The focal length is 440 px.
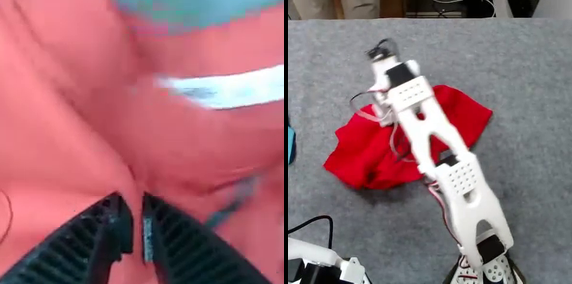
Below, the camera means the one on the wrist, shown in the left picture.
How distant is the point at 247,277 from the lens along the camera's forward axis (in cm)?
9.5

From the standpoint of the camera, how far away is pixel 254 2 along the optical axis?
0.503ft

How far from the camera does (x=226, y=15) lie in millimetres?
152

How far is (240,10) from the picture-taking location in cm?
15.3
